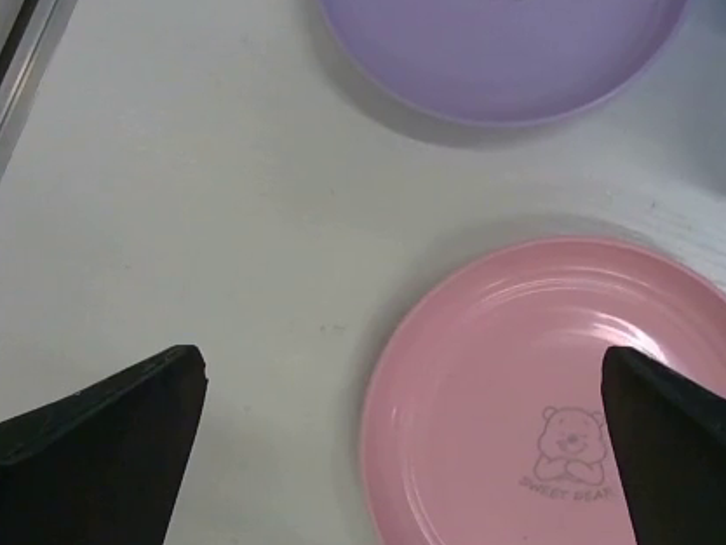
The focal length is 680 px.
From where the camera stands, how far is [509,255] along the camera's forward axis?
0.330 meters

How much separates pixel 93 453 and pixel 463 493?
0.811 ft

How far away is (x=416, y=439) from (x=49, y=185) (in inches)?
9.35

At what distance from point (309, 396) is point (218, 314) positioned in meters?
0.063

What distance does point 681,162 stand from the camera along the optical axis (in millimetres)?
328

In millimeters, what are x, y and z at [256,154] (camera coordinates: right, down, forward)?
(-54, -62, 364)

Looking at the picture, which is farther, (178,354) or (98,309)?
(98,309)

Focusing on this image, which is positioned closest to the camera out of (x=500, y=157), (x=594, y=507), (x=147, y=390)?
(x=147, y=390)

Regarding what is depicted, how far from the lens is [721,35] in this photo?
33.5cm

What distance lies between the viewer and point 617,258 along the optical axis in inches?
12.67

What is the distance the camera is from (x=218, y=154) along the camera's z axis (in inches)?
14.50

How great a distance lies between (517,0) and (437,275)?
153 mm

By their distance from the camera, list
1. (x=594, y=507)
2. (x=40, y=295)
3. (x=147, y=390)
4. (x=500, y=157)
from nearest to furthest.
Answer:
(x=147, y=390)
(x=594, y=507)
(x=500, y=157)
(x=40, y=295)

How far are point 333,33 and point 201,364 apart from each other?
0.822 ft

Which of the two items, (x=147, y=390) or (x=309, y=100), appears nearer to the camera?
(x=147, y=390)

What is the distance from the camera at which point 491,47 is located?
0.353 meters

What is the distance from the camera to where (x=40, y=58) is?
0.399m

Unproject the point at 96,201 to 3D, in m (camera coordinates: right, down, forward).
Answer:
(-0.140, -0.037, 0.376)

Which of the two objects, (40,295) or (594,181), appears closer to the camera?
(594,181)

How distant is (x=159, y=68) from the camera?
38.3cm

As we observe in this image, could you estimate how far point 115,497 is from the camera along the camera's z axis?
0.110 metres

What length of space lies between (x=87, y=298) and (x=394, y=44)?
8.18 inches

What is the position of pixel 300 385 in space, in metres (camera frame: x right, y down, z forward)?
(-0.030, 0.056, 0.341)
